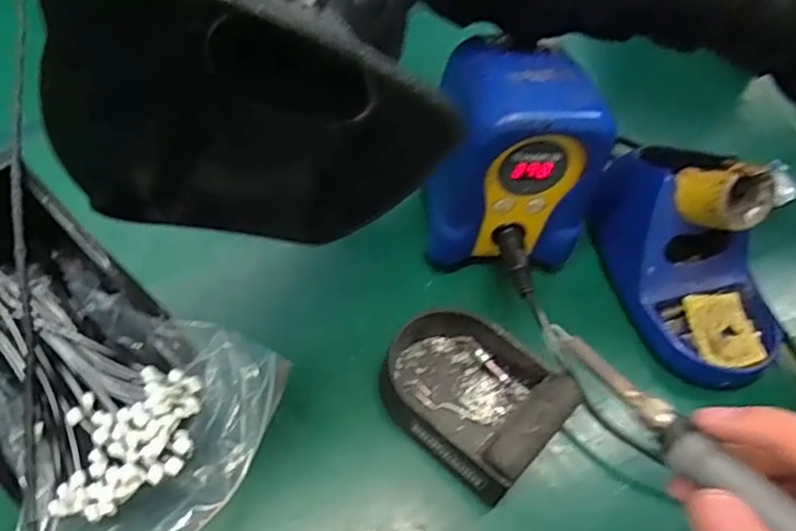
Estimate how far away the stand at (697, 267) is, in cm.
38.0
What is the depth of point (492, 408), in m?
0.340
